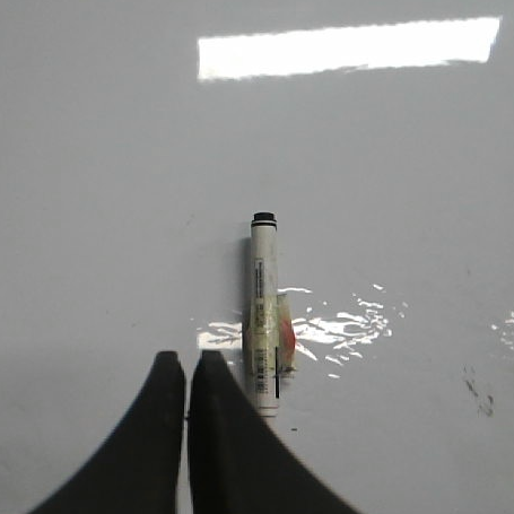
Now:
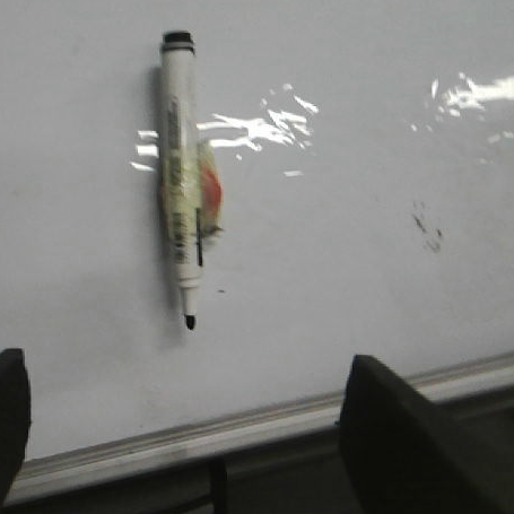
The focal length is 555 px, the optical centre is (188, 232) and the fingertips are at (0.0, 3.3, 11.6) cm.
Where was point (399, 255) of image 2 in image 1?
[454, 415]
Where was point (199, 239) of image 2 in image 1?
[277, 374]
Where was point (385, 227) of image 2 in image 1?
[440, 387]
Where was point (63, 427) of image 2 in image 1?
out of view
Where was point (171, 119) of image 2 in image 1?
[257, 274]
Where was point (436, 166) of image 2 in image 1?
[482, 338]
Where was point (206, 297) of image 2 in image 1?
[281, 432]
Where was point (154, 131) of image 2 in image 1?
[242, 287]
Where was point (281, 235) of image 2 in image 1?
[347, 384]
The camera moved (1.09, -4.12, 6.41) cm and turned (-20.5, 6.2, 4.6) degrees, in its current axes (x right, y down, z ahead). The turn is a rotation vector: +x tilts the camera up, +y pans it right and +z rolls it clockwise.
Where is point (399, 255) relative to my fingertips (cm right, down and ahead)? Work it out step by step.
In image 1: (454, 415)
Lens distortion: small
With the camera's turn undone = (454, 415) rotated by (20.5, -6.2, -4.6) degrees = (379, 189)
Shift in y = 189 − 255 = -66 px
Pixels from centre = 189 − 232 = -43 px
Depth = (focal length × move down − pixels from centre × move ahead) / shift = (555 × (-4.12) − (-43) × 6.41) / (-66) = (-2286.6 − (-275.63)) / (-66) = -2010.97 / (-66) = 30.5 cm
Right of the camera = (x − centre x) × depth / focal length = (399 − 188) × 30.5 / 555 = 11.6 cm
Down from the camera = (y − centre y) × depth / focal length = (255 − 232) × 30.5 / 555 = 1.3 cm
From the fingertips = (right, down, depth) − fingertips = (11.6, 1.3, 30.5) − (0.0, 3.3, 11.6) = (11.6, -2.0, 18.9) cm
Is that point where the fingertips would close? no
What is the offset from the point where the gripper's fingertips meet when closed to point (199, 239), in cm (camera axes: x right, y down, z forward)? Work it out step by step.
In image 1: (277, 374)
Lens distortion: small
With the camera's turn undone = (277, 374) rotated by (20.5, -6.2, -4.6) degrees = (217, 167)
Shift in y = 167 − 239 = -72 px
Pixels from centre = 167 − 232 = -65 px
Depth = (focal length × move down − pixels from centre × move ahead) / shift = (555 × (-4.12) − (-65) × 6.41) / (-72) = (-2286.6 − (-416.65)) / (-72) = -1869.95 / (-72) = 26.0 cm
Right of the camera = (x − centre x) × depth / focal length = (199 − 188) × 26.0 / 555 = 0.5 cm
Down from the camera = (y − centre y) × depth / focal length = (239 − 232) × 26.0 / 555 = 0.3 cm
From the fingertips = (right, down, depth) − fingertips = (0.5, 0.3, 26.0) − (0.0, 3.3, 11.6) = (0.5, -3.0, 14.4) cm
Is that point where the fingertips would close? no
